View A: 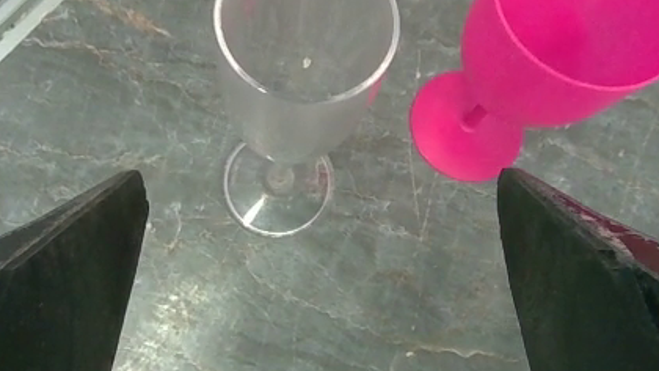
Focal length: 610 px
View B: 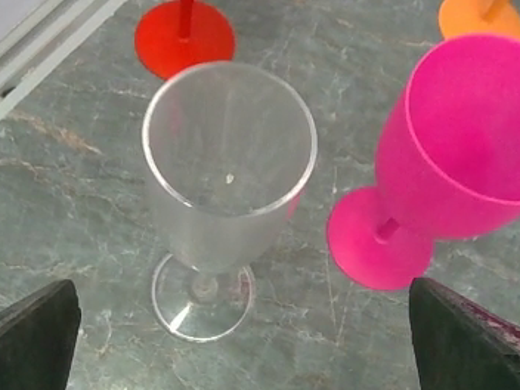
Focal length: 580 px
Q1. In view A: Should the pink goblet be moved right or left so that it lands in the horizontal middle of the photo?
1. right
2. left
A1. 2. left

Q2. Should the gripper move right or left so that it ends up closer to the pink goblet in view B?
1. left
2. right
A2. 2. right

